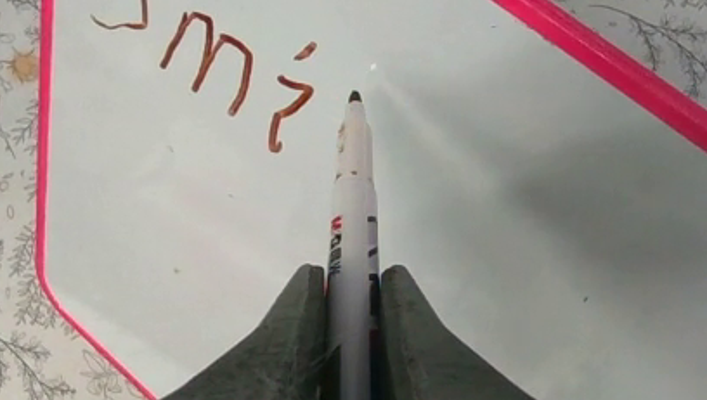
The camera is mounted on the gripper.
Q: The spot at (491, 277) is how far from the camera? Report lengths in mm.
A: 206 mm
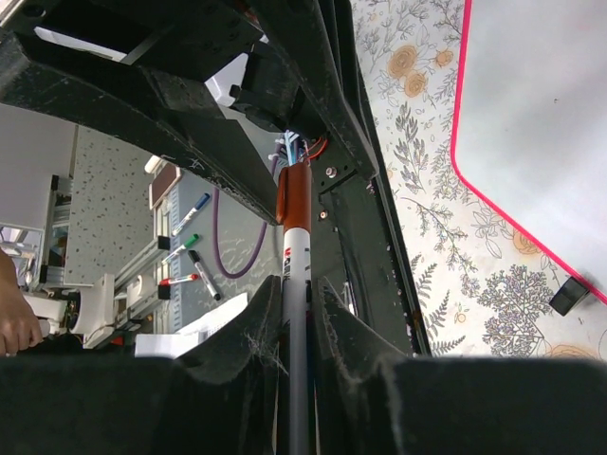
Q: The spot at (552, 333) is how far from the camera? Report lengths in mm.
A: 314 mm
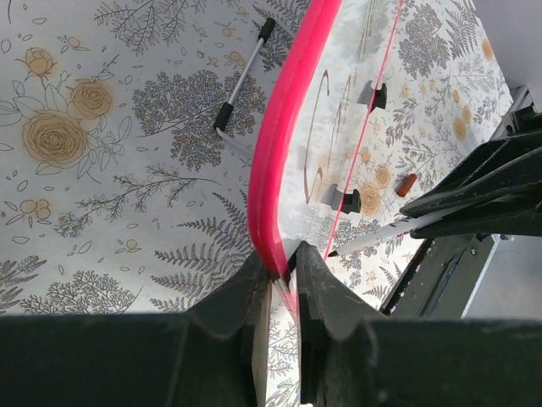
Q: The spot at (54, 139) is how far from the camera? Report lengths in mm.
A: 269 mm
